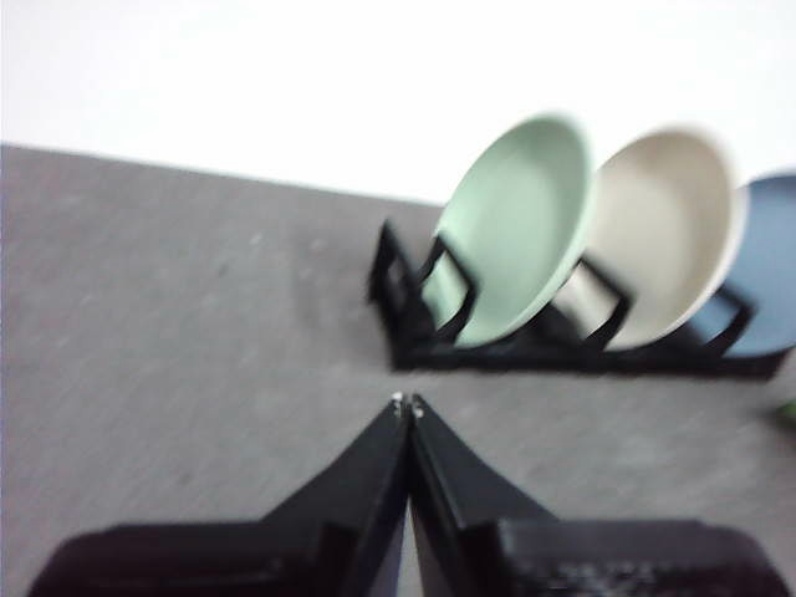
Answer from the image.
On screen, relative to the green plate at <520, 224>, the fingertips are lower.
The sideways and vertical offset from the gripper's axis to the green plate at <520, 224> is 9.7 centimeters to the right and 3.7 centimeters down.
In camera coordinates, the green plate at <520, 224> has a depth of 48.3 centimeters.
